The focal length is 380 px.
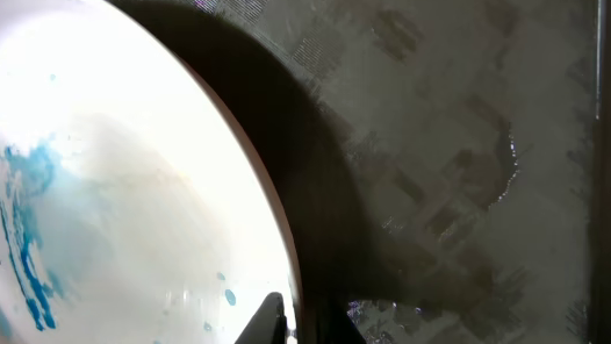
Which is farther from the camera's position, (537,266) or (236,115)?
(236,115)

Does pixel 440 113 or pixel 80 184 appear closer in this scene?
pixel 440 113

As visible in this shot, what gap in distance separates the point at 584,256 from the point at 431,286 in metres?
0.034

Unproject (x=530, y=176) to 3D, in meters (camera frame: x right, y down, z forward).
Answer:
(0.050, 0.001, 0.083)

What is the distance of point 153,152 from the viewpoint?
114 mm

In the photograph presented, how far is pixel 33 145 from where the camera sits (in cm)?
13.4

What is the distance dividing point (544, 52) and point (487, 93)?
0.043 ft

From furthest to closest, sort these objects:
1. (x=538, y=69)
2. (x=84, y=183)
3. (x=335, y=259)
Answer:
(x=84, y=183), (x=335, y=259), (x=538, y=69)

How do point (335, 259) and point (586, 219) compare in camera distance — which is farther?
point (335, 259)

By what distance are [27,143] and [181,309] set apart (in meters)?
0.083

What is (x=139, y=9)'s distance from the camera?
112 millimetres

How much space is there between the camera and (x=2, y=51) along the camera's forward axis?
126mm

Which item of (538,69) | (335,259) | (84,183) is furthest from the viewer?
(84,183)

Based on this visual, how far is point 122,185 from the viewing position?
0.401ft

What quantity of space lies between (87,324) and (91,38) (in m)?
0.108

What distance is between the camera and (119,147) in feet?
0.390

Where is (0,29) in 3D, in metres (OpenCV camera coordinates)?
(-0.100, -0.047, 0.121)

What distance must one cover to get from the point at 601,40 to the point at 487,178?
0.113 feet

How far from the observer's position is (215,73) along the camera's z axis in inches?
4.20

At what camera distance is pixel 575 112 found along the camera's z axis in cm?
7.8

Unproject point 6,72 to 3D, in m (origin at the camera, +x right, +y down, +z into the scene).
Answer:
(-0.104, -0.035, 0.128)

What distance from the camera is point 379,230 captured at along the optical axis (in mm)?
98
